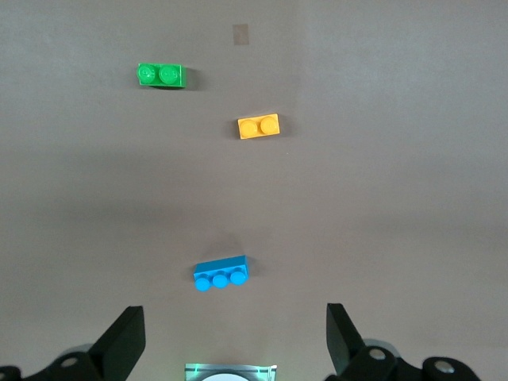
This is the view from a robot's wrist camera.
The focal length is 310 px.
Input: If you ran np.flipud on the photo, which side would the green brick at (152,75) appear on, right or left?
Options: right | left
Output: left
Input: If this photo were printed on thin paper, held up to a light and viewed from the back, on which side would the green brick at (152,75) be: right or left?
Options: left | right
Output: right
